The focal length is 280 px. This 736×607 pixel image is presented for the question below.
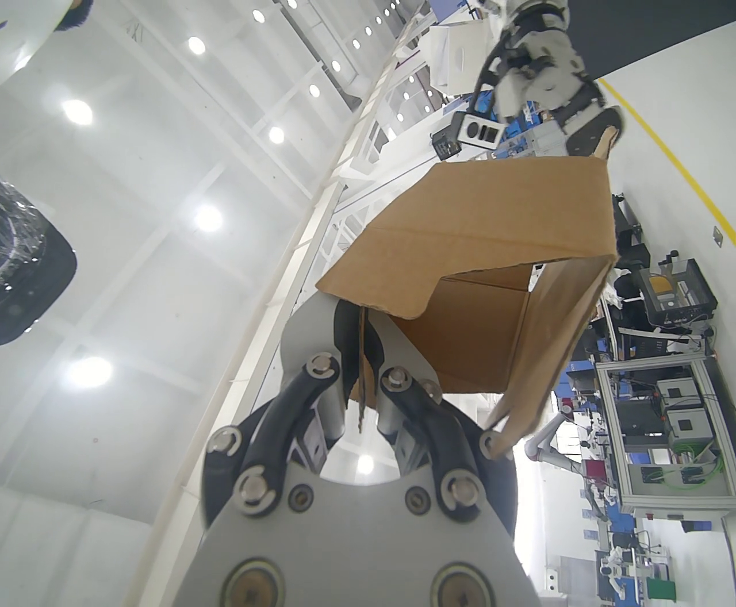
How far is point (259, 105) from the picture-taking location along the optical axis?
6.629 metres

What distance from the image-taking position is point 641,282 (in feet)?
7.588

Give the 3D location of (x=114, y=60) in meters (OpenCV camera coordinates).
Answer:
(-4.586, -4.608, 4.542)

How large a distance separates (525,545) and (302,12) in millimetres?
15638

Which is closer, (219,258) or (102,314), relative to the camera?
(102,314)

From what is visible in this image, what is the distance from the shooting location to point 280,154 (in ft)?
22.779

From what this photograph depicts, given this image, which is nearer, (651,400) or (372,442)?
(651,400)

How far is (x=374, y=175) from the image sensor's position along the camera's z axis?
6962 mm

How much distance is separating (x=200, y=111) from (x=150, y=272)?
12.133ft

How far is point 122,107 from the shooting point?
15.447 ft

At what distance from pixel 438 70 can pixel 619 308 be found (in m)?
2.941

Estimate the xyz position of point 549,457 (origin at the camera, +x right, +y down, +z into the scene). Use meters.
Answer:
(1.983, 1.561, 2.743)

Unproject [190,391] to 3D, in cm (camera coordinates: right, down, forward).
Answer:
(-344.2, 170.9, 547.4)

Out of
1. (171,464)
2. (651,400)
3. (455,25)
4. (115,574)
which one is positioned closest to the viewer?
(455,25)

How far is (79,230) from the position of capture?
4.312 meters

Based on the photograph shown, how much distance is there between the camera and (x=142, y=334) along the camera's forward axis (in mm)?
4957

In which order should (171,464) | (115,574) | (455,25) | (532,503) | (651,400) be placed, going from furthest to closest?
(532,503) > (171,464) > (115,574) > (651,400) > (455,25)

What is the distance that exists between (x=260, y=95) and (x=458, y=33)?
7841 mm

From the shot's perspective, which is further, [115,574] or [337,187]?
[337,187]

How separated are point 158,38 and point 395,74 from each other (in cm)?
668.5

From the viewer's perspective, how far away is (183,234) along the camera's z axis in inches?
215.01

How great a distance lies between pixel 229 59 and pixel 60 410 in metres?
7.968

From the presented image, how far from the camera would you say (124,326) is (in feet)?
15.591
